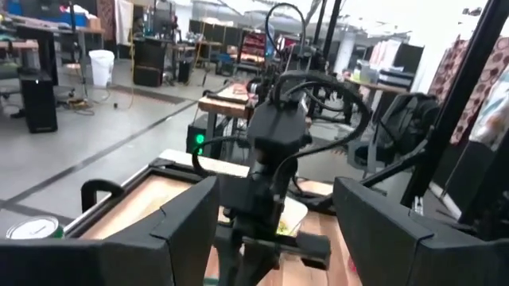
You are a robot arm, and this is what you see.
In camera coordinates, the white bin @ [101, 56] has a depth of 4744 mm.
